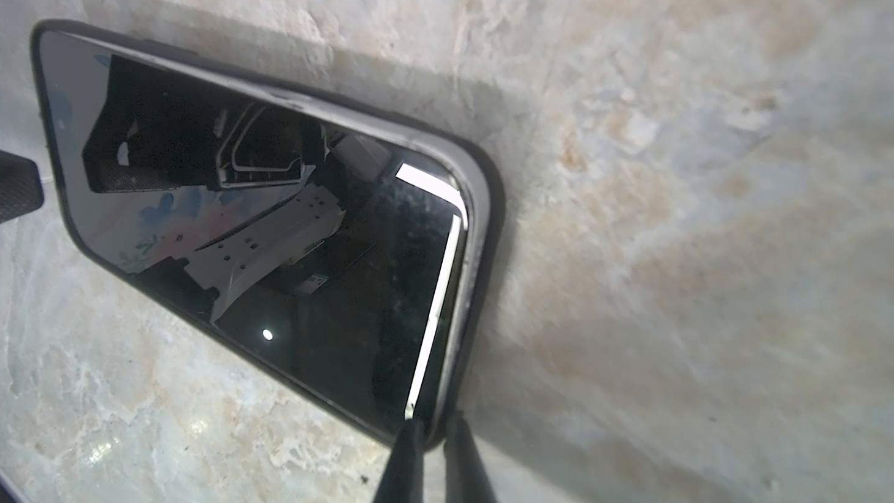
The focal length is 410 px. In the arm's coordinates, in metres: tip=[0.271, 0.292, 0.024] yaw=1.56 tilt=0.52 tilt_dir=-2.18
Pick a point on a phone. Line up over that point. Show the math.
Phone: at (300, 218)
Going straight down, the gripper lands at: (448, 411)
Offset right in the picture ~ -0.034 m
Offset up in the picture ~ 0.047 m
Picture right, in the arm's axes = (cos(yaw), sin(yaw)) = (cos(1.56), sin(1.56)) = (0.011, 1.000)
Picture up, in the arm's axes = (-sin(yaw), cos(yaw)) = (-1.000, 0.011)
Move = offset right * picture right + offset up * picture up = -0.034 * (0.011, 1.000) + 0.047 * (-1.000, 0.011) = (-0.047, -0.033) m
Goal = tip + move = (0.271, 0.292) + (-0.047, -0.033) = (0.224, 0.259) m
Length of the move = sqrt((-0.047)**2 + (-0.033)**2) = 0.057 m
Already lined up (within 0.02 m)? 0.057 >= 0.02, so no
